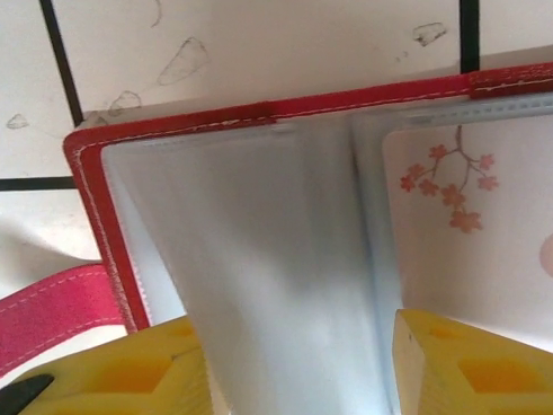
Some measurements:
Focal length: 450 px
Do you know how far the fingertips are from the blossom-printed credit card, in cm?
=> 5.0
